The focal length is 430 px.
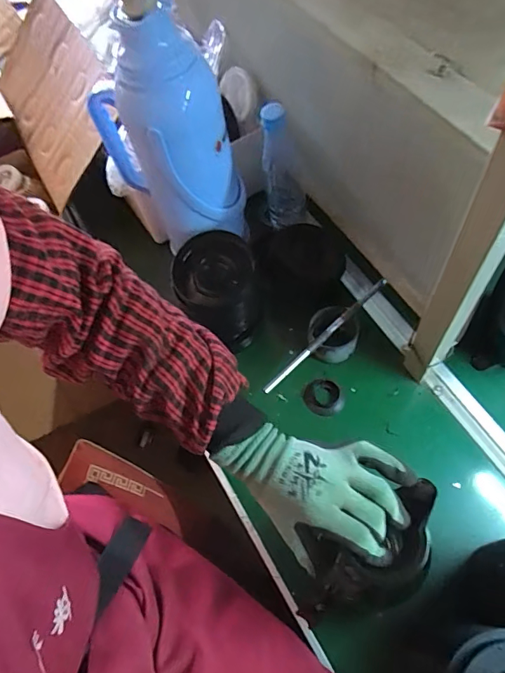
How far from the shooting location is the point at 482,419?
1.944 feet

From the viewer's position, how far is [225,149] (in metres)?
0.620

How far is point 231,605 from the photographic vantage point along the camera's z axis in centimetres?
45.4

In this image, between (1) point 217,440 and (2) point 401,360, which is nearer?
(1) point 217,440

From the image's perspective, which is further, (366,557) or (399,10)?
(399,10)

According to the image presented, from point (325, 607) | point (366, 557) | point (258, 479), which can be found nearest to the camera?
point (366, 557)

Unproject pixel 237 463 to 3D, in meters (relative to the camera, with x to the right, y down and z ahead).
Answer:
(-0.013, 0.121, 0.392)

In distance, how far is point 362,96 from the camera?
54.4cm

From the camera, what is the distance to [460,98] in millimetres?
425

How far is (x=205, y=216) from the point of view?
2.212 ft

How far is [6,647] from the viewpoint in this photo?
226 mm

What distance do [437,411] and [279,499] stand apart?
342 mm

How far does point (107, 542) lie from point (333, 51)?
0.597m

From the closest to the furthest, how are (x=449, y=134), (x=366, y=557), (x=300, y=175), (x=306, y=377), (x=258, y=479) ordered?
(x=366, y=557), (x=258, y=479), (x=449, y=134), (x=306, y=377), (x=300, y=175)

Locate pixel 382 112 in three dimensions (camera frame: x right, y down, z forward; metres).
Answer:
(0.151, -0.248, 0.523)

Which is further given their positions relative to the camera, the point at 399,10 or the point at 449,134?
the point at 399,10

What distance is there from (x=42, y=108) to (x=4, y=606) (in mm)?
838

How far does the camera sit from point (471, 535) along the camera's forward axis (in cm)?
51.2

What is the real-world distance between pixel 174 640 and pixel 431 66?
641 mm

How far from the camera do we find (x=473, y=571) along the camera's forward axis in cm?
44.3

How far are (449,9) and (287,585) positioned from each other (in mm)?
659

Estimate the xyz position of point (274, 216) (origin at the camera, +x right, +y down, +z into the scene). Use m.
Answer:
(0.042, -0.194, 0.769)

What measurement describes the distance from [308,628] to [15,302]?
0.477 m
